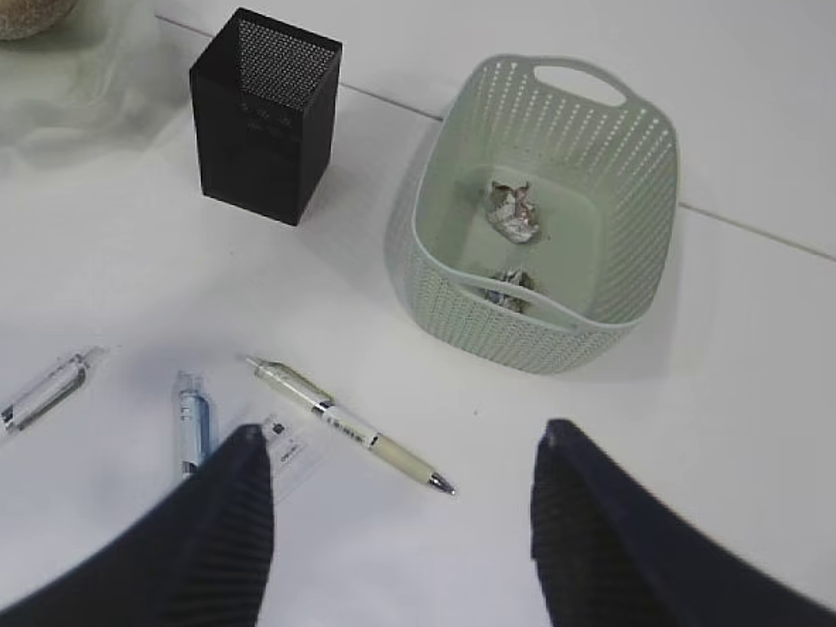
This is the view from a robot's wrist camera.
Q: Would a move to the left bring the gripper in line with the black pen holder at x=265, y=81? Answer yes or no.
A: Yes
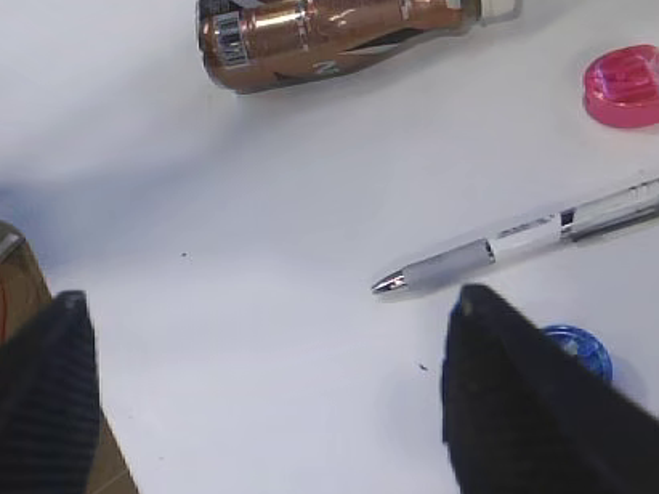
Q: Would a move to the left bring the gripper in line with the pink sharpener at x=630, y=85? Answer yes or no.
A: No
